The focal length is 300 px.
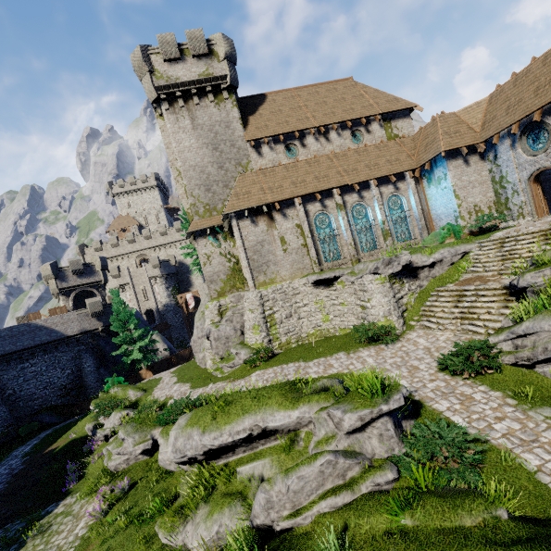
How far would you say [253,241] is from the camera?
70.1 feet

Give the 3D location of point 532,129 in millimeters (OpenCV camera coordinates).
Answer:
(15055, -8575, 17314)

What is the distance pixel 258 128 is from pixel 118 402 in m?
23.3

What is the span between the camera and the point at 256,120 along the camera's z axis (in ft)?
83.8

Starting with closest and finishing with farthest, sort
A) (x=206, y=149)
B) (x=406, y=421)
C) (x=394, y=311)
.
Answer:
(x=406, y=421) → (x=394, y=311) → (x=206, y=149)

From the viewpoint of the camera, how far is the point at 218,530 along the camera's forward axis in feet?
28.0

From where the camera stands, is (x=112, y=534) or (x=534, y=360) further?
(x=112, y=534)

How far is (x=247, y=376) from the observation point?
17116 mm

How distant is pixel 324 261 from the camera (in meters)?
22.0

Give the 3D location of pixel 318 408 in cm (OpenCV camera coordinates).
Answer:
(135, 419, 919)

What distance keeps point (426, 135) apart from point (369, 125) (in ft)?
17.3

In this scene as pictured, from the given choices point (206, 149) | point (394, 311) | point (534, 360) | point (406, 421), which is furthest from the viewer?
point (206, 149)

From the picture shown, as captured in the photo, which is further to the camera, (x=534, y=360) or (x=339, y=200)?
(x=339, y=200)

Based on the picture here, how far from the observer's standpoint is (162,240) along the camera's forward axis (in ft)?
189

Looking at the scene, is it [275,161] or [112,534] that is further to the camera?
[275,161]

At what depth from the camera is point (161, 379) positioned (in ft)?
81.6

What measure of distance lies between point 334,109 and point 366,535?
28557 millimetres

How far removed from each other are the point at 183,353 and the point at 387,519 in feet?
108

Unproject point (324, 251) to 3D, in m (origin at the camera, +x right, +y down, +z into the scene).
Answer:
(3.68, -1.79, 22.11)

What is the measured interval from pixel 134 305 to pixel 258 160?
39916 mm

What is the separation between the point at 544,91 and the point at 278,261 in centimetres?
1793

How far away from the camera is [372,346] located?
15.4 metres

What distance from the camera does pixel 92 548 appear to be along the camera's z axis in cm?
1061
